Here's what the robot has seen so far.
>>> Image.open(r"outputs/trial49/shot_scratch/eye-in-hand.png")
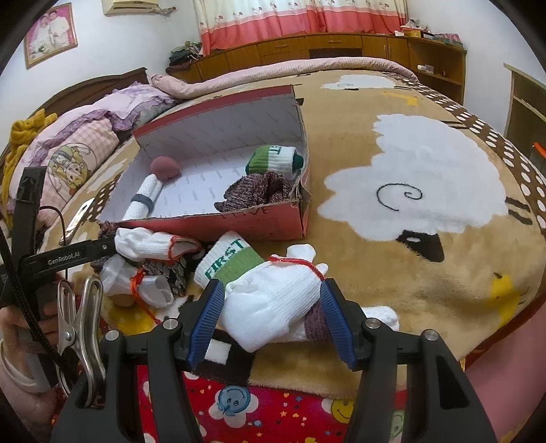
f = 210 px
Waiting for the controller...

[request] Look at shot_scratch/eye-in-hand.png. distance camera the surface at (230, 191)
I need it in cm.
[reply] Approx. 20.5 cm.
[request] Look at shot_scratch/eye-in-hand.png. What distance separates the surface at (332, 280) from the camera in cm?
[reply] Approx. 10.7 cm.
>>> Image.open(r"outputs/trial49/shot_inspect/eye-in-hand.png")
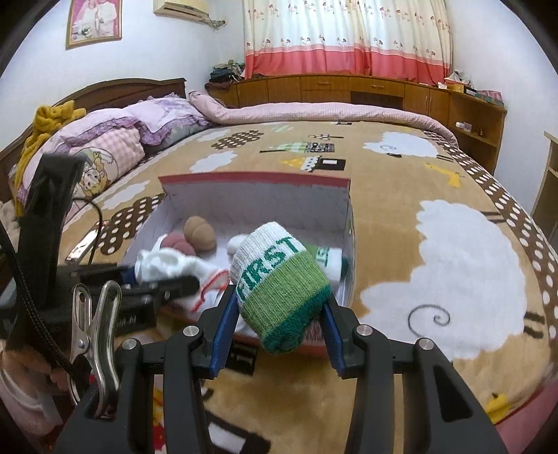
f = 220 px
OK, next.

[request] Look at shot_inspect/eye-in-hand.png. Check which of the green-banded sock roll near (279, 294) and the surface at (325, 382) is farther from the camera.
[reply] The surface at (325, 382).
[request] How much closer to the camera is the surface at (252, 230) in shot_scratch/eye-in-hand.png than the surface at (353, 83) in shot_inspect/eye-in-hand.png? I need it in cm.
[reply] 154.9 cm.
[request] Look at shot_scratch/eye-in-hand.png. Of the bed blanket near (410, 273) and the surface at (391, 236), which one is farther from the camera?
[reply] The surface at (391, 236).
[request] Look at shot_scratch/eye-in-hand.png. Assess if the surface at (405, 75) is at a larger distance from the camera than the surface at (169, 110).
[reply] No.
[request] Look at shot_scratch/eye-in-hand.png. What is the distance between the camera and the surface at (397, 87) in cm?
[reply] Approx. 49.9 cm.
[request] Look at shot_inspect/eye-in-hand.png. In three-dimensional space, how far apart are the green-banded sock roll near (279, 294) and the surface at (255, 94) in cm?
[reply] Approx. 257.4 cm.
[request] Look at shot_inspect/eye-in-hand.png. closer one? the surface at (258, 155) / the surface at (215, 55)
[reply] The surface at (258, 155).
